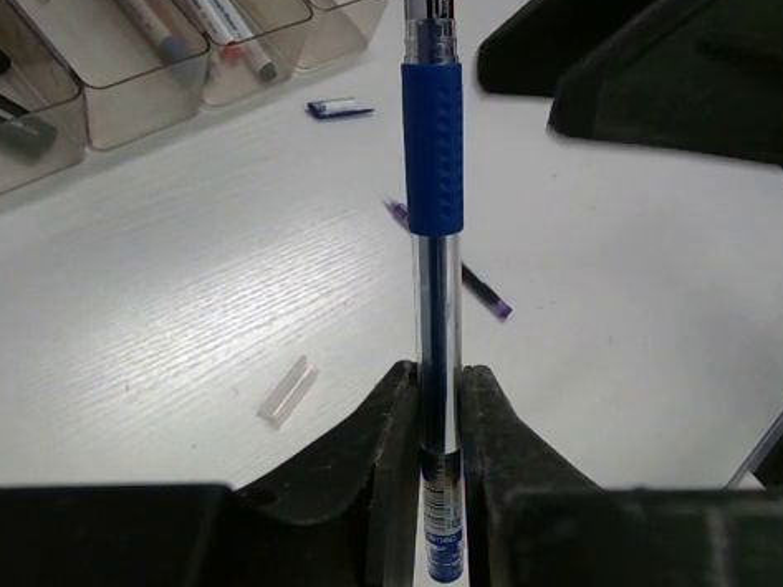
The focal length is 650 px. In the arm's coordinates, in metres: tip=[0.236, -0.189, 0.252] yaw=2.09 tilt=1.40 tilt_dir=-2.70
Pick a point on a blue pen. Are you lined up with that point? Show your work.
Blue pen: pixel (432, 80)
Going straight down, the gripper lands at: (269, 532)
Error right in the picture ≈ -0.026 m (measured in the arm's xy plane; from this camera angle, the point appears right of the landing spot)
Error up in the picture ≈ 0.027 m
Picture right, in the arm's axes = (cos(yaw), sin(yaw)) = (cos(2.09), sin(2.09)) = (-0.496, 0.868)
Picture up, in the arm's axes = (-sin(yaw), cos(yaw)) = (-0.868, -0.496)
Move = error right × picture right + error up × picture up = -0.026 × (-0.496, 0.868) + 0.027 × (-0.868, -0.496) = (-0.011, -0.036) m
New position = tip + move = (0.236, -0.189) + (-0.011, -0.036) = (0.225, -0.225) m
Length of the move = √((-0.011)² + (-0.036)²) = 0.038 m
Lined up (within 0.02 m)? 0.038 ≥ 0.02, so no
